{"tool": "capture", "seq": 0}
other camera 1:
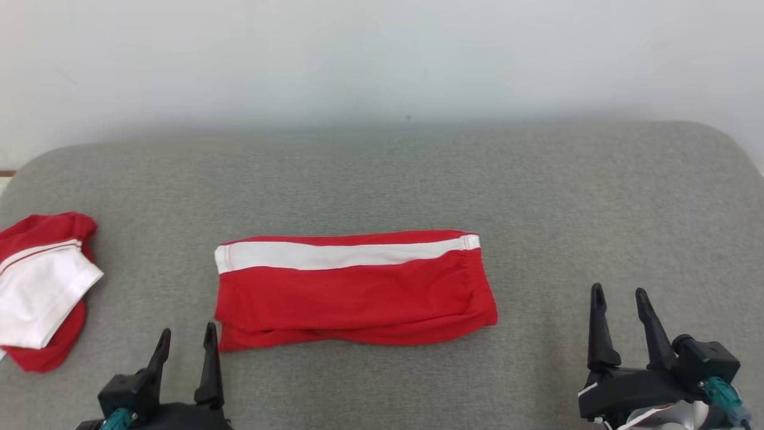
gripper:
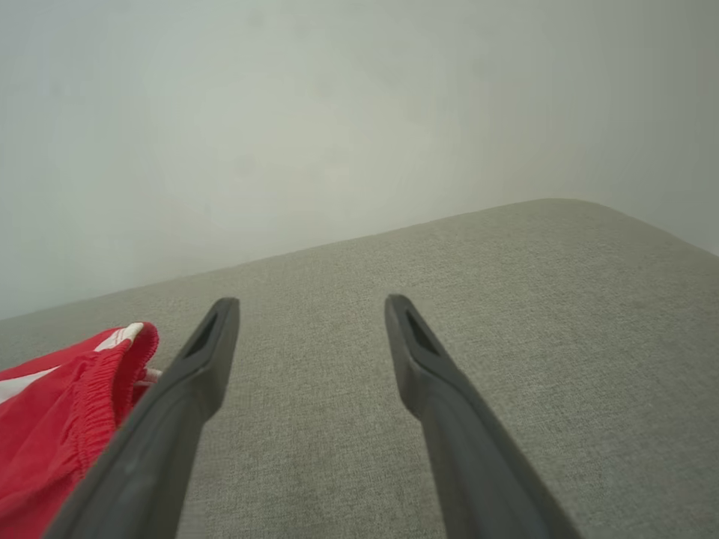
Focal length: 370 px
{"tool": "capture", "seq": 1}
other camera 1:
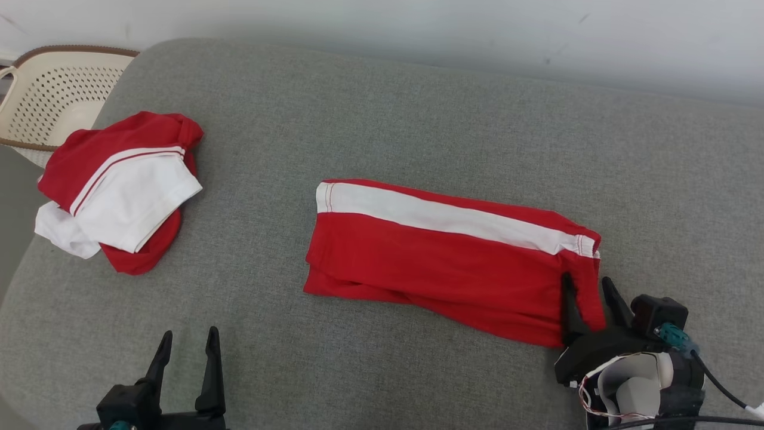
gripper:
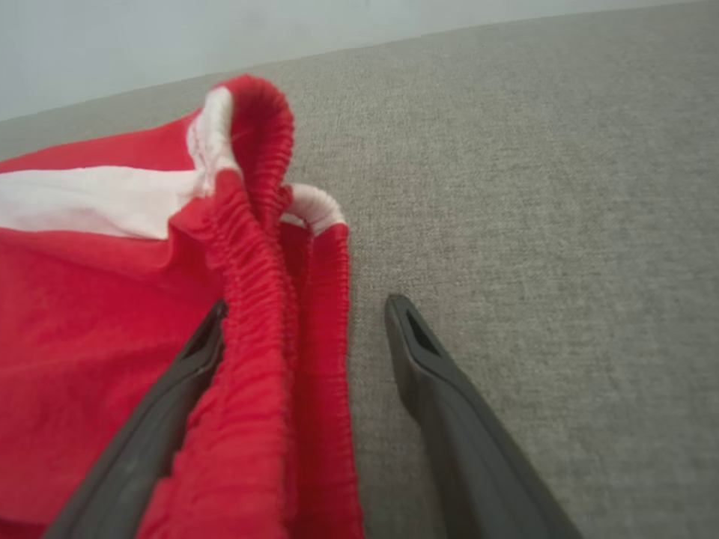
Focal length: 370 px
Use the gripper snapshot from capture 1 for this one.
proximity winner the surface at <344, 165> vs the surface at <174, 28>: surface at <344, 165>
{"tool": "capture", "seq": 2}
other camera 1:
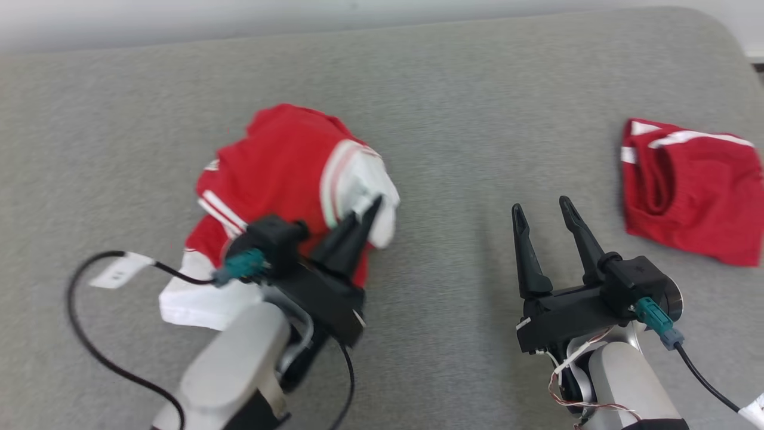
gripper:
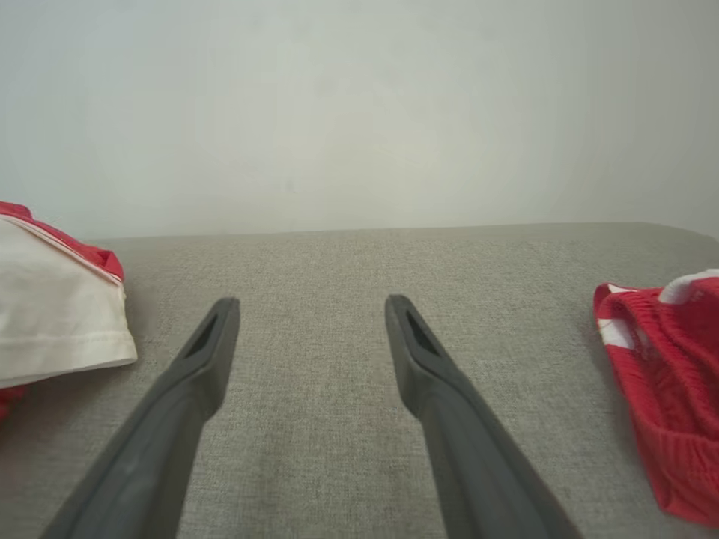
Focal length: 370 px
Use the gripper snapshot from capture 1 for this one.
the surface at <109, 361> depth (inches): 3.4
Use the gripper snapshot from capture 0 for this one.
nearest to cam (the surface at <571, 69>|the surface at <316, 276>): surface at <316, 276>
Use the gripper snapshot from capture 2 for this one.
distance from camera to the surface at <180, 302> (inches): 9.8
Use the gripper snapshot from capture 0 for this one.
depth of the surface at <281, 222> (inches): 21.3
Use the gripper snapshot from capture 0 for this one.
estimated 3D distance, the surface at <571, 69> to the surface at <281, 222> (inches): 17.3
